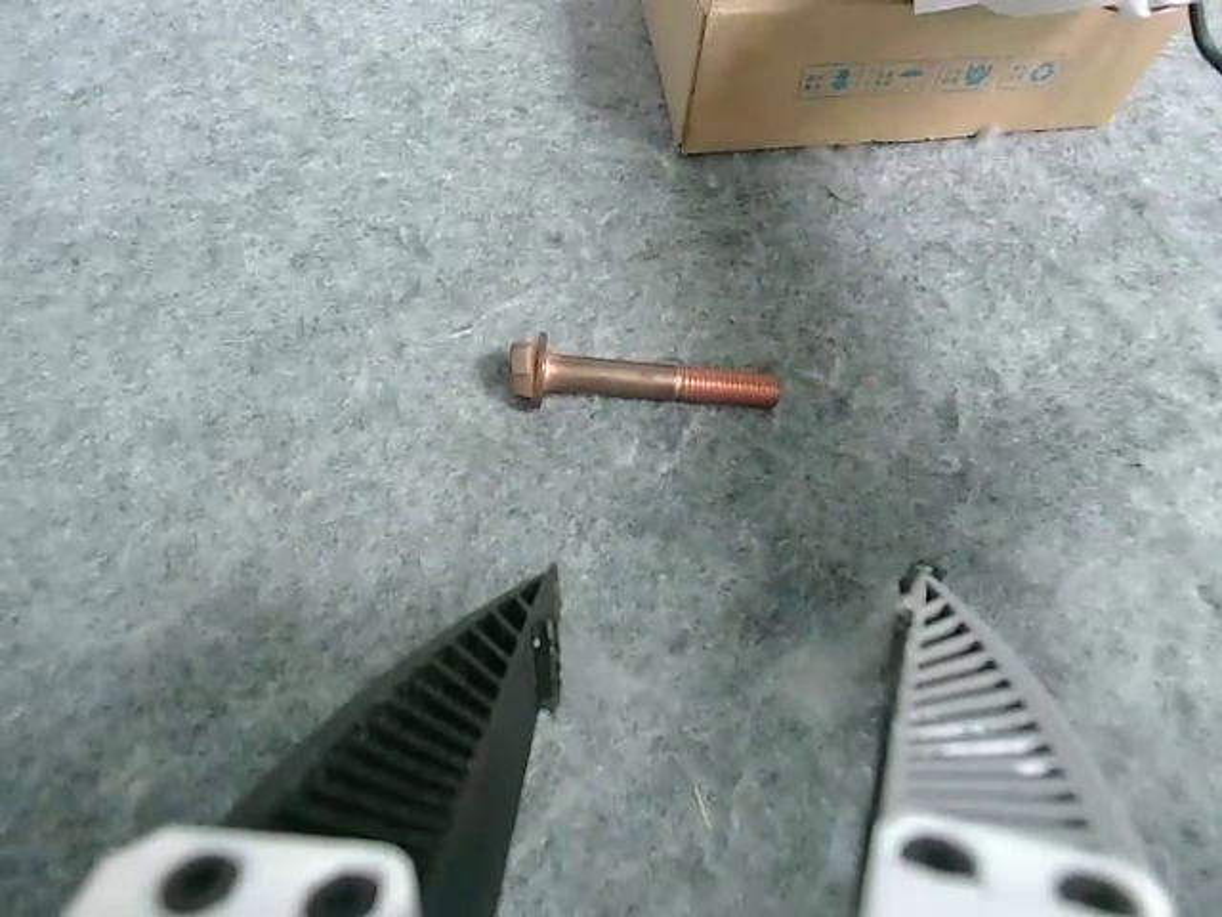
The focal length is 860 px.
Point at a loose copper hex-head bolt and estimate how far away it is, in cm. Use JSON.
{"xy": [640, 375], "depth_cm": 23.6}
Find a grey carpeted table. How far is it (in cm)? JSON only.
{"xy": [231, 287], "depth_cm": 25.7}
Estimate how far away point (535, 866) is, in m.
0.19
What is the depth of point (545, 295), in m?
0.26
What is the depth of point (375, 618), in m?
0.21
